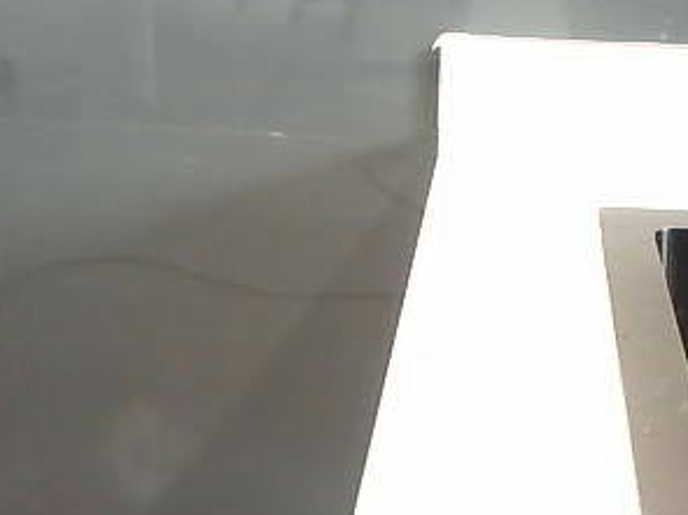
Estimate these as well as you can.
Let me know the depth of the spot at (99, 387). 74.5 cm
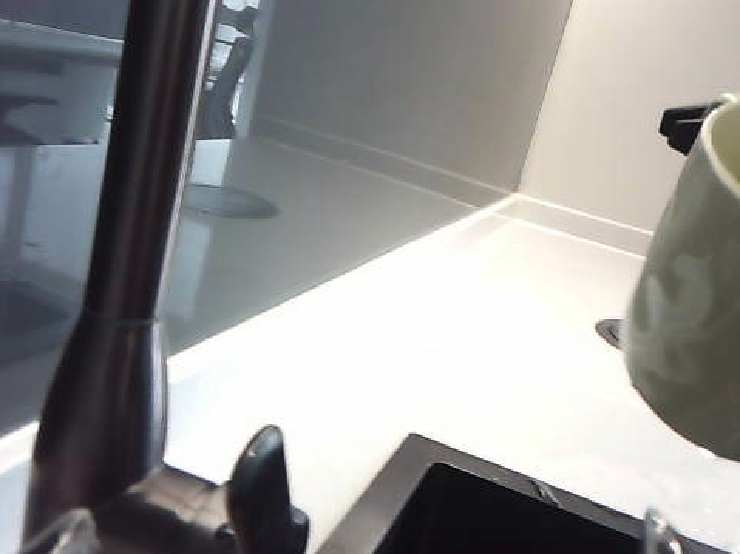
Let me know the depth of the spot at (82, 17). 28.7 cm
